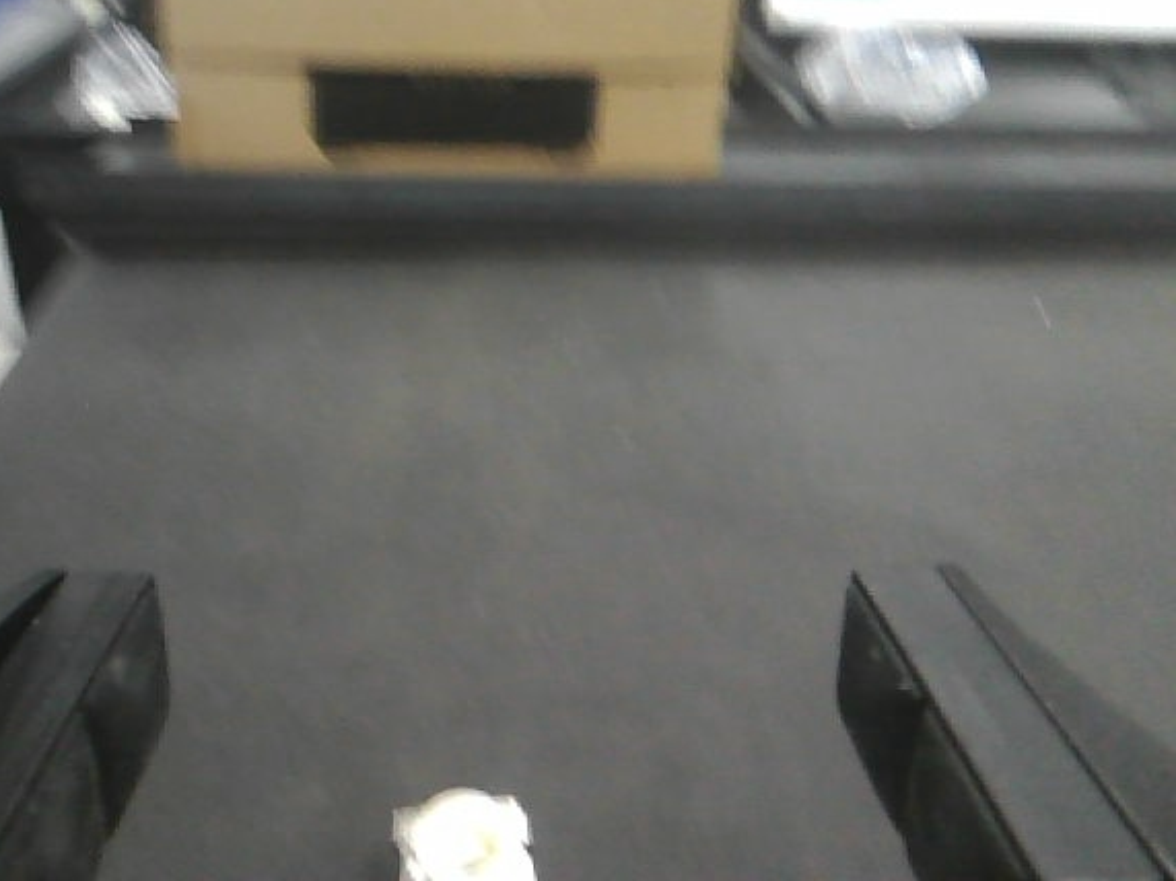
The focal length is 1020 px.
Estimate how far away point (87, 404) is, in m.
0.70
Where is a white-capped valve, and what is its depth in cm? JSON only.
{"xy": [464, 836], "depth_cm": 35.8}
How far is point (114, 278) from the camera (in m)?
0.88
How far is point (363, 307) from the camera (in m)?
0.83
